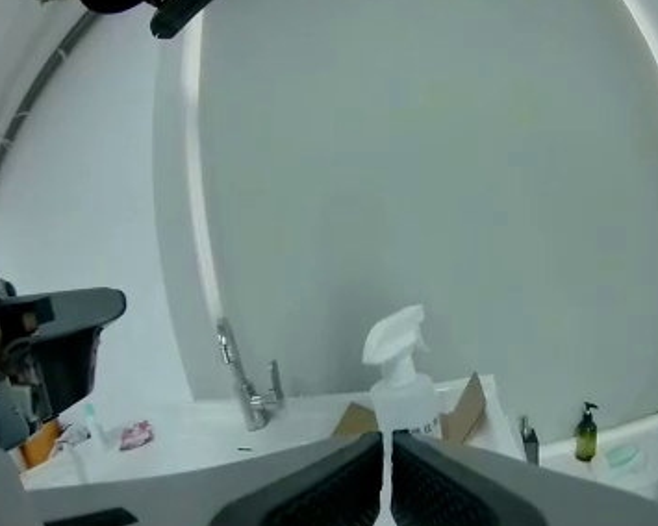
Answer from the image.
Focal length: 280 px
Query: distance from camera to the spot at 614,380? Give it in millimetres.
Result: about 488 millimetres
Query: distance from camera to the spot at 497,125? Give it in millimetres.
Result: about 607 millimetres
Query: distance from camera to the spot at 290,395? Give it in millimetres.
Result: about 834 millimetres
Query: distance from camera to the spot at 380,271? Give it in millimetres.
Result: about 721 millimetres
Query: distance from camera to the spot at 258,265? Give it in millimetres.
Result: about 852 millimetres
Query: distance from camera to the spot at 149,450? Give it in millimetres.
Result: about 578 millimetres
